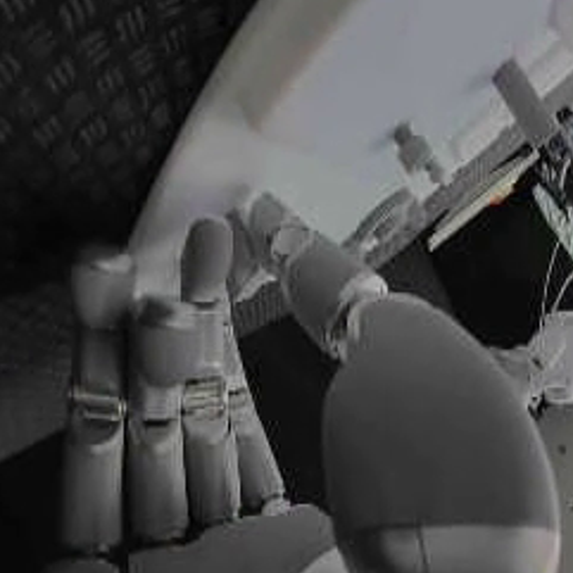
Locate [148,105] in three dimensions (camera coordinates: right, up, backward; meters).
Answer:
(-0.034, 0.037, -0.072)

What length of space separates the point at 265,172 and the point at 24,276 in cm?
8.8

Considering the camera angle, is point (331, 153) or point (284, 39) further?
point (331, 153)

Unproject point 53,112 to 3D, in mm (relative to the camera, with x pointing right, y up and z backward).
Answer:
(-50, 31, -56)

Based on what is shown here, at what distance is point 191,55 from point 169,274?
0.269 ft

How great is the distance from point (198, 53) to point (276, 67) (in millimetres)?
20

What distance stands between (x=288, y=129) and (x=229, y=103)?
17 millimetres

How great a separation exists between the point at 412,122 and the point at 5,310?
165mm

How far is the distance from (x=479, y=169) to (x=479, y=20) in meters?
0.534

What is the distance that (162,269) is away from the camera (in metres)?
0.127

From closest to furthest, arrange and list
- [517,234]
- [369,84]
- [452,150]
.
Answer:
1. [369,84]
2. [452,150]
3. [517,234]

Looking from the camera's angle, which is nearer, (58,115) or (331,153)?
(58,115)

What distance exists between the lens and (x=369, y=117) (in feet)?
0.327

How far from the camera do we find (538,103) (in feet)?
0.380

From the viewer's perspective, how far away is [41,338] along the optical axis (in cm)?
11.1

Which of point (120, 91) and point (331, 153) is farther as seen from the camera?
point (331, 153)

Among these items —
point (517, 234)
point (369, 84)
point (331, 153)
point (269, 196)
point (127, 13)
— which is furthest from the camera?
point (517, 234)

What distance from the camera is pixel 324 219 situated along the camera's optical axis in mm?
209

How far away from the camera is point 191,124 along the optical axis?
3.20 inches

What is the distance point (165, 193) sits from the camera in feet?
0.304

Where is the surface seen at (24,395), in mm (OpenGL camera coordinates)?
(-138, -42, -131)

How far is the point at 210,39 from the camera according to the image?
0.068 meters

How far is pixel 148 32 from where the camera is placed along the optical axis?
5.7 centimetres
